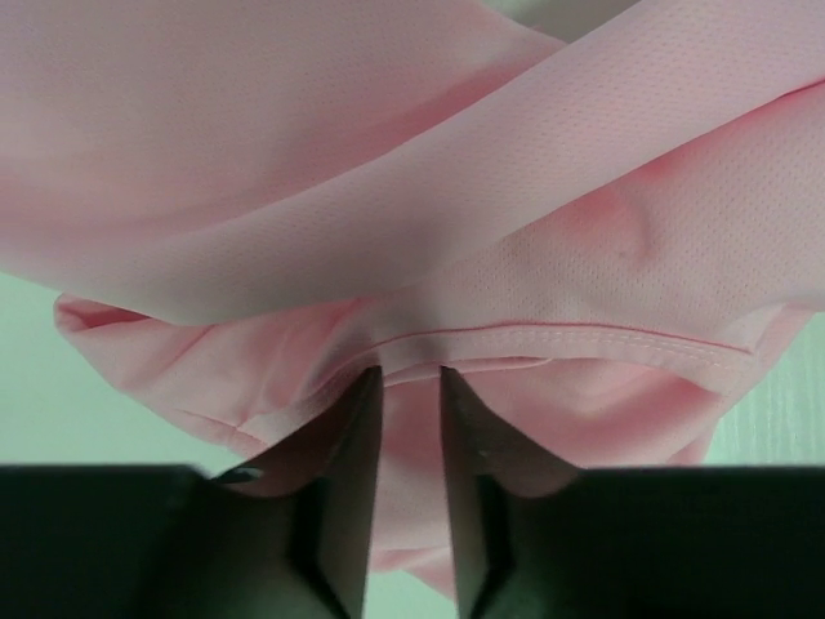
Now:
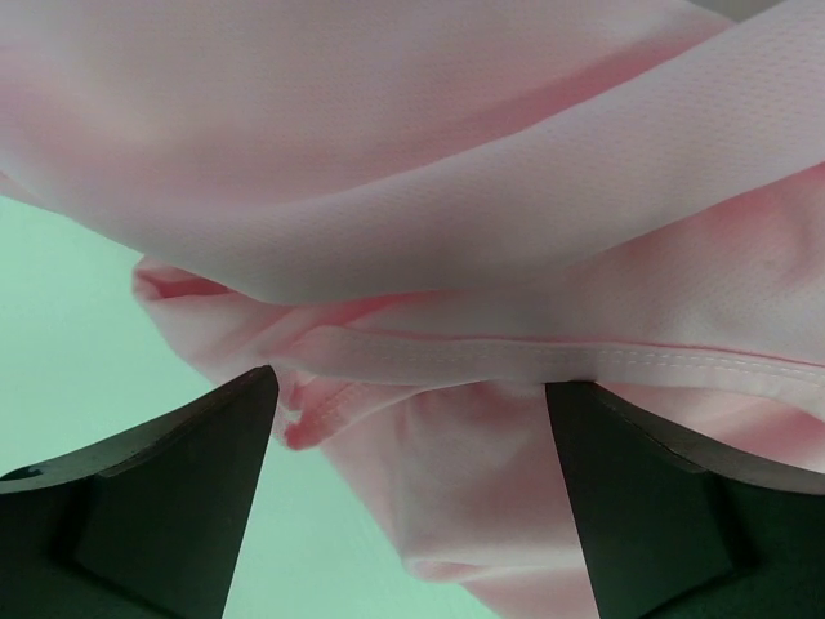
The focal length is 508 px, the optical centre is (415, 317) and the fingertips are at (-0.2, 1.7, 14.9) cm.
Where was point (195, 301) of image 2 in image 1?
[118, 328]
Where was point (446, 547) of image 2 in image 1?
[381, 535]
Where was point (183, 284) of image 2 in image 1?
[104, 314]
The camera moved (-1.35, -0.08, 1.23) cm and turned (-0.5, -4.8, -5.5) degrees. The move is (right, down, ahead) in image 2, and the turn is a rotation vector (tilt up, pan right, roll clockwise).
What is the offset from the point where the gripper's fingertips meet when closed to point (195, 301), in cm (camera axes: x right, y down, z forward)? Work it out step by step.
Match in image 1: (118, 328)
Lens distortion: small, but the shift is too small to rely on once the turn is undone
Estimated depth ≈ 16.2 cm
Right of the camera = (x − centre x) × depth / focal length = (195 − 415) × 16.2 / 508 = -7.0 cm
Down from the camera = (y − centre y) × depth / focal length = (301 − 317) × 16.2 / 508 = -0.5 cm
From the fingertips = (right, down, depth) − fingertips = (-7.0, -0.5, 16.2) − (-0.2, 1.7, 14.9) = (-6.8, -2.2, 1.3) cm
Would closing now pinch that exact spot? no
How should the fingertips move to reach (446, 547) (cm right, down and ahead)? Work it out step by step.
Match in image 1: (381, 535)
Lens distortion: small
Corrected for the turn = (381, 535) rotated by (0.5, 4.8, 5.5) degrees = (403, 527)
Parallax in x = 403 − 446 = -43 px
Pixels from centre = 403 − 415 = -12 px
Depth = (focal length × move right − pixels from centre × move ahead) / parallax = (508 × (-1.35) − (-12) × 1.23) / (-43) = (-685.8 − (-14.76)) / (-43) = -671.04 / (-43) = 15.6 cm
Right of the camera = (x − centre x) × depth / focal length = (446 − 415) × 15.6 / 508 = 1.0 cm
Down from the camera = (y − centre y) × depth / focal length = (547 − 317) × 15.6 / 508 = 7.1 cm
From the fingertips = (right, down, depth) − fingertips = (1.0, 7.1, 15.6) − (-0.2, 1.7, 14.9) = (1.2, 5.4, 0.7) cm
Would closing now pinch that exact spot? no
